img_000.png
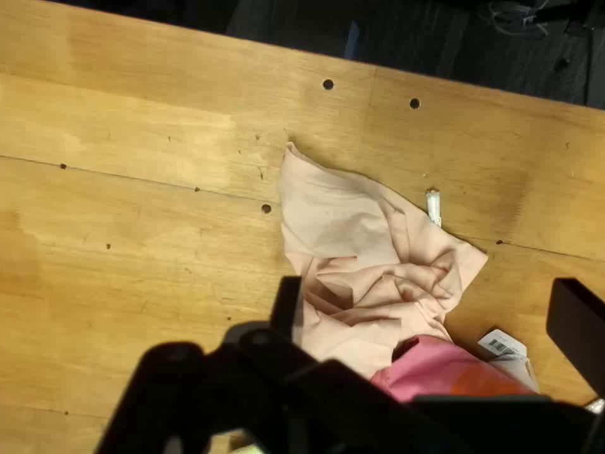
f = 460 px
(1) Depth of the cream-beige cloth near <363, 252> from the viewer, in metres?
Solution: 0.412m from the camera.
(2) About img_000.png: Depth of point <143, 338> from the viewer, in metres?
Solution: Roughly 0.529m from the viewpoint.
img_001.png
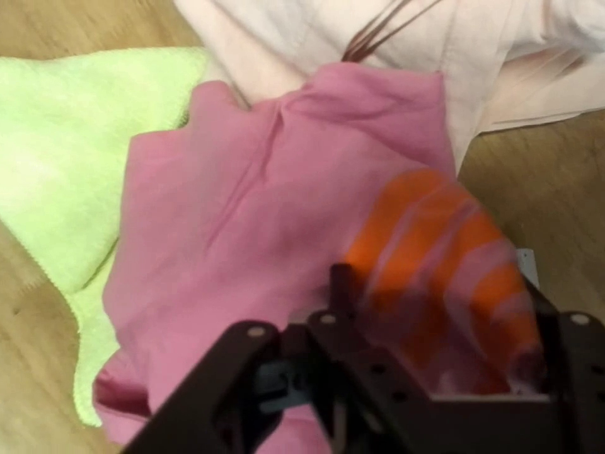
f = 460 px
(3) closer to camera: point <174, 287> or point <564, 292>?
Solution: Point <174, 287> is the nearer one.
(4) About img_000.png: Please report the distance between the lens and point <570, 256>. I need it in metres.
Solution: Roughly 0.452m.
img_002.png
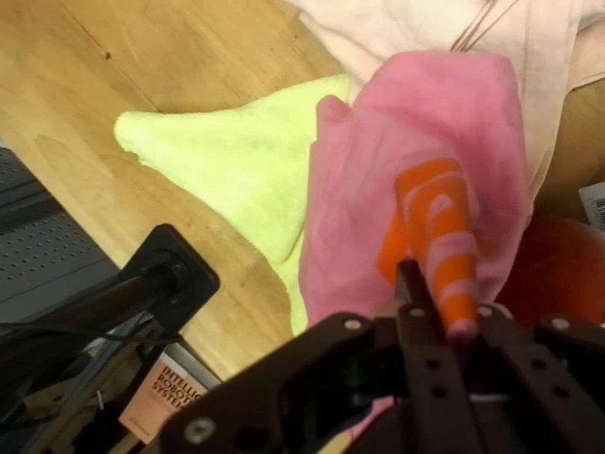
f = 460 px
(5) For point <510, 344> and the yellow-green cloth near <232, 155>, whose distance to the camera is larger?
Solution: The yellow-green cloth near <232, 155> is deeper.
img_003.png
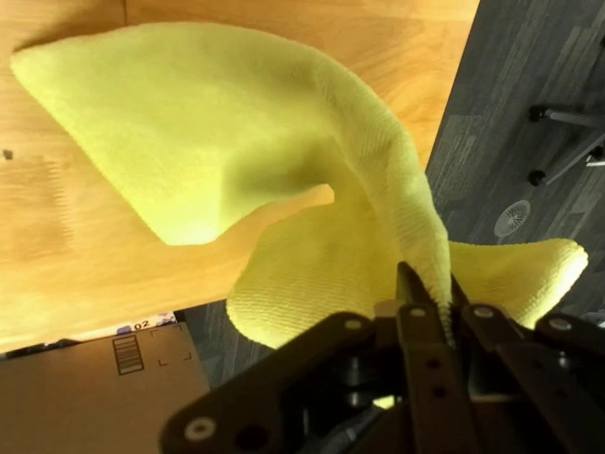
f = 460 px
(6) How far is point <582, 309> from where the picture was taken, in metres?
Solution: 3.527m from the camera.
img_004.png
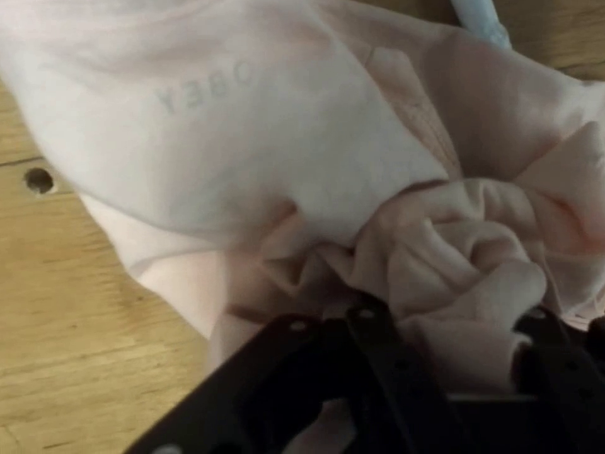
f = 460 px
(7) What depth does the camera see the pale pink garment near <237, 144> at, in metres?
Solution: The camera is 0.134m from the pale pink garment near <237, 144>.
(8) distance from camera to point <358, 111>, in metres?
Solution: 0.132m from the camera.
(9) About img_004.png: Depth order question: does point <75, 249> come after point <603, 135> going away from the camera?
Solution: yes
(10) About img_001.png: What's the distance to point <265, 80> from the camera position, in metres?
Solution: Close to 0.192m.
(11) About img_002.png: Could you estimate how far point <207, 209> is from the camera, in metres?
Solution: It's 0.394m away.
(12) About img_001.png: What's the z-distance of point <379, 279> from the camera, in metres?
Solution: Around 0.144m.
